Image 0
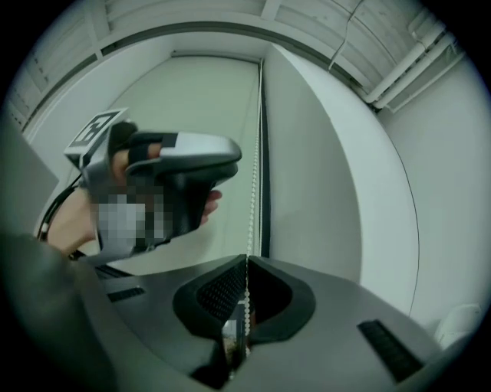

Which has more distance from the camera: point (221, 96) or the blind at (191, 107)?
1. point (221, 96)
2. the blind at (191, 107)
1
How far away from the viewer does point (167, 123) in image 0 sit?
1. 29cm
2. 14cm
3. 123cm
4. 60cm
1
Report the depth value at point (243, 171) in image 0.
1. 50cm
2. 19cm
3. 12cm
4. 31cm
4
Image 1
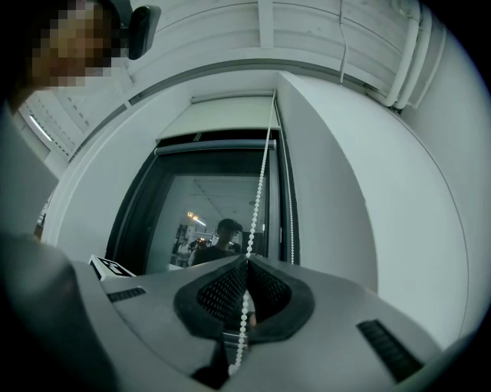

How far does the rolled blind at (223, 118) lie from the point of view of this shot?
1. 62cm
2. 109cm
1
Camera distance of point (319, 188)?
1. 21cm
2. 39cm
1
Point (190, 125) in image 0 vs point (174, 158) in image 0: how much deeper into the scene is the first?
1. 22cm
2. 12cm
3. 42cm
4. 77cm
1
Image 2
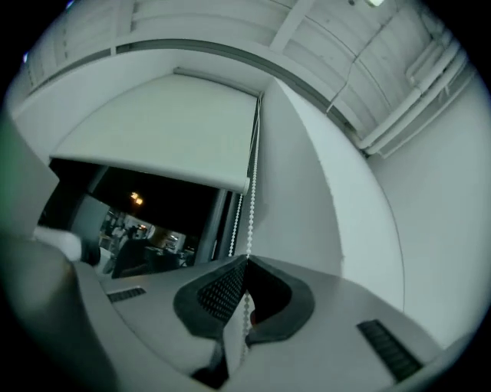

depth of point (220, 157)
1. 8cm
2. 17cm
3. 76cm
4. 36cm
4
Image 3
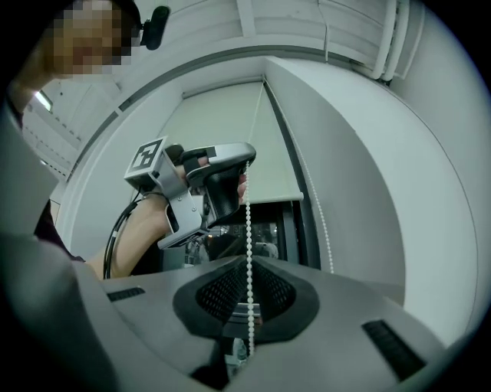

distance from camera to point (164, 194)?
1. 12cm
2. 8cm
1
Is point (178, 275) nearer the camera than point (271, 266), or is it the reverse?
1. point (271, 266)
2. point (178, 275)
2
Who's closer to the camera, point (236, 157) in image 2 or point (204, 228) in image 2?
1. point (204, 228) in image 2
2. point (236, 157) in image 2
1
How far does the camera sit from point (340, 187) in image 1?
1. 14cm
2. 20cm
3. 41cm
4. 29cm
1
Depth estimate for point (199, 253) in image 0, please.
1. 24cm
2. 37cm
1
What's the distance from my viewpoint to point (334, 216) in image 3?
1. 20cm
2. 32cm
1
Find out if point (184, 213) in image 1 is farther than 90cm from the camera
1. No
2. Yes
1
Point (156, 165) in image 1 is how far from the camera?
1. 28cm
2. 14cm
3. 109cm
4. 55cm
4
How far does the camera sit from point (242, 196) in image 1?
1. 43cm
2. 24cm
1
